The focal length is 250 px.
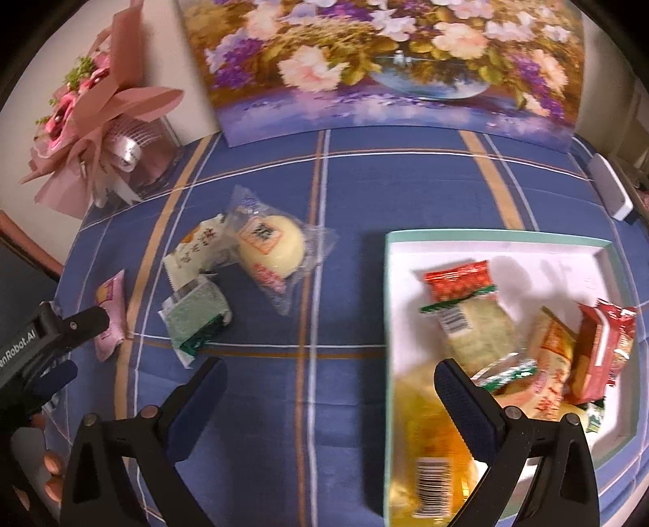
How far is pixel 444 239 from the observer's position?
18.1 centimetres

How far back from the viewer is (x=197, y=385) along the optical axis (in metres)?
0.076

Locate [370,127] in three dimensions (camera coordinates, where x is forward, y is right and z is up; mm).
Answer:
(290, 58, 218)

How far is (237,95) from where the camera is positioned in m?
0.252

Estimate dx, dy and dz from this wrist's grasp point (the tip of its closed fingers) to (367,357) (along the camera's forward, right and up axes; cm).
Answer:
(4.6, 2.7, -1.7)

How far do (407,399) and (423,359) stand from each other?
0.113ft

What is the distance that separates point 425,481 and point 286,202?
0.269 meters

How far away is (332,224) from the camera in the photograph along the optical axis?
0.750ft

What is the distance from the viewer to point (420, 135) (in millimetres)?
270

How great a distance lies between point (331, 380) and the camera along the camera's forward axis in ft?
0.567

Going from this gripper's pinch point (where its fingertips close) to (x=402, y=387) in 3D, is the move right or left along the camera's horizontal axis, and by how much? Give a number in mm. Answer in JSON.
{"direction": "right", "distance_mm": 51}

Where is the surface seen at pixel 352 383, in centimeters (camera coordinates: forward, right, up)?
(17.0, 1.7, -7.1)

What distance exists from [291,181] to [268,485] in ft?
0.985

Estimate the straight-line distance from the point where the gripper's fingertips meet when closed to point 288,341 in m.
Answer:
0.070

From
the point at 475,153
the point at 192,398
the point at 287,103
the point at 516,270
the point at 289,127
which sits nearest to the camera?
the point at 192,398

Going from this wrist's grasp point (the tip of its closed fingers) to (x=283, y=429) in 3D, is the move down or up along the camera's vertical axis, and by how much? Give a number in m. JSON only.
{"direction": "down", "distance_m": 0.072}

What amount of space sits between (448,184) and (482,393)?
8.97 inches

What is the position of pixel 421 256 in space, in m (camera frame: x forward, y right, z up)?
(0.194, 0.077, 0.024)

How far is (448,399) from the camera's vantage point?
0.280 feet

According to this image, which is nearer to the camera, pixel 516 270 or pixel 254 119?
pixel 516 270

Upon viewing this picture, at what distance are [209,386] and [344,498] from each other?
141 millimetres

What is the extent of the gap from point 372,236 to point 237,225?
0.382 feet

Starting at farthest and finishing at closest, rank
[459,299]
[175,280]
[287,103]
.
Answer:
[287,103] > [175,280] > [459,299]

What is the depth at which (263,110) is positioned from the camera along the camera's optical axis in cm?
27.5

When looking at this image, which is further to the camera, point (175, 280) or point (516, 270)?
point (175, 280)

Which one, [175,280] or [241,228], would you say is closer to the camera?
[241,228]

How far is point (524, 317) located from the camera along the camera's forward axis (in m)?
0.160
